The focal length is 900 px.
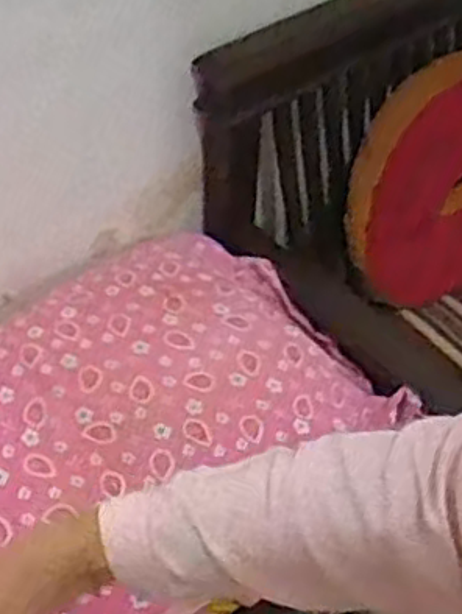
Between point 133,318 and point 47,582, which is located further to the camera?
point 133,318

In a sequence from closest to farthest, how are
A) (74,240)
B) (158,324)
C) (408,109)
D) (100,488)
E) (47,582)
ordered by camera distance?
(47,582)
(100,488)
(158,324)
(74,240)
(408,109)

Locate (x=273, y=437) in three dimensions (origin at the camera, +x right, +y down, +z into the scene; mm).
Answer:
(45, 137, 939)

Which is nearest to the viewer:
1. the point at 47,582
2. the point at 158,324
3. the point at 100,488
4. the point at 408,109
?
the point at 47,582

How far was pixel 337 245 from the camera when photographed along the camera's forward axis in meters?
1.35

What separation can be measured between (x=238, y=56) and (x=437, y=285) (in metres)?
0.52

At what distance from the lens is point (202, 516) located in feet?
1.50

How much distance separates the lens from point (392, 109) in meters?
1.30

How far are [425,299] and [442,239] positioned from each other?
0.10m

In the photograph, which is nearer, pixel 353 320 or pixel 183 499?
pixel 183 499

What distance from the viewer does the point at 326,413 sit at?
0.98m

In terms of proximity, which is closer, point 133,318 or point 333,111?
point 133,318

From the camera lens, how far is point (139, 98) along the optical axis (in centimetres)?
109.1

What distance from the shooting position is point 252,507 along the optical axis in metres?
0.47

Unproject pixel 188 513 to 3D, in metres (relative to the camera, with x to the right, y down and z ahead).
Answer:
(-0.022, 0.106, 0.458)

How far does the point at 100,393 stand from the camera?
0.94 meters

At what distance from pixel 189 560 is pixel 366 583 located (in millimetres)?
94

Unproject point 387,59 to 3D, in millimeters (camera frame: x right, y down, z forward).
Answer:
(213, -333, 1236)

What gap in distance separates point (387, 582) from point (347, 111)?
895 mm

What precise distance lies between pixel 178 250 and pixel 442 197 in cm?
43.3

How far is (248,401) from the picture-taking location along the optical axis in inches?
37.45

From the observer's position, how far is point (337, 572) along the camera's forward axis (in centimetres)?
46.0

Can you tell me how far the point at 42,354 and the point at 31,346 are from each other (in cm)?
1.8
